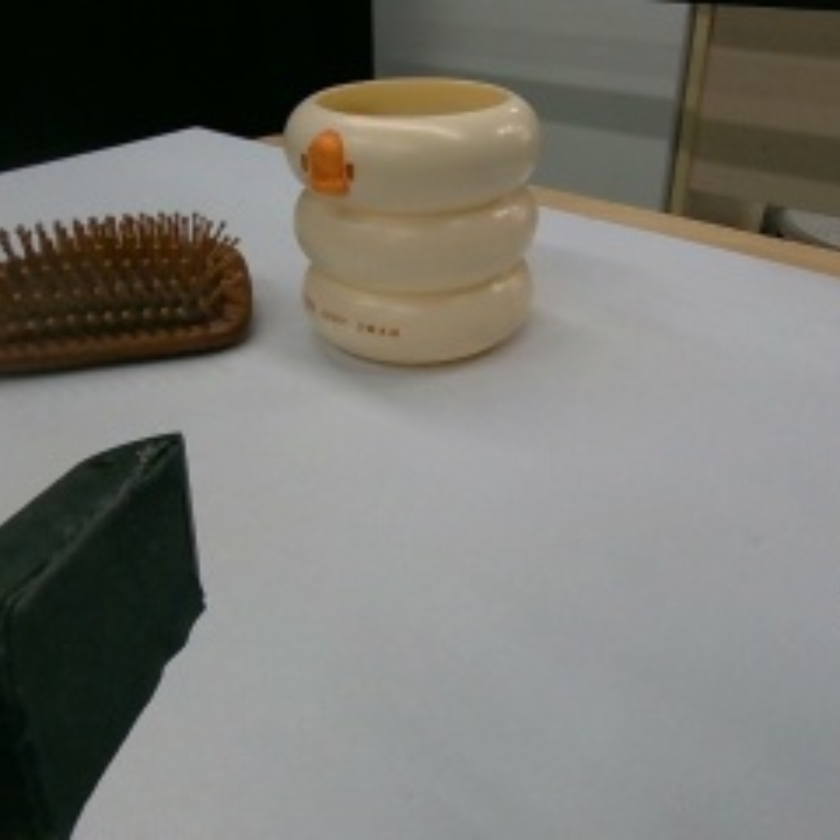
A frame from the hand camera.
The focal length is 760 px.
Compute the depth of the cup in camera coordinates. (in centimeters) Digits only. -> 28.5
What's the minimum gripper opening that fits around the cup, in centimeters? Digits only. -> 9.8
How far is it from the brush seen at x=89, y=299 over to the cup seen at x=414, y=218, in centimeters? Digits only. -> 14.5
